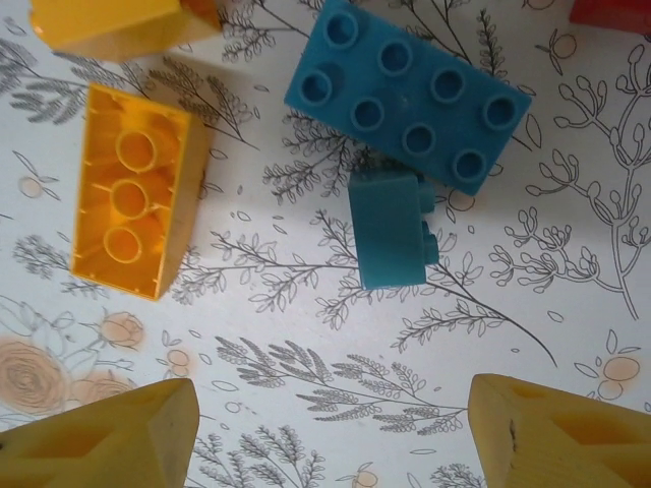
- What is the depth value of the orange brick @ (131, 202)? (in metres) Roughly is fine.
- 0.13 m
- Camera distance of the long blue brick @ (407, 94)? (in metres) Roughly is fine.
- 0.11 m
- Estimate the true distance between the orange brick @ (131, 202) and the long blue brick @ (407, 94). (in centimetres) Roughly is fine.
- 9 cm
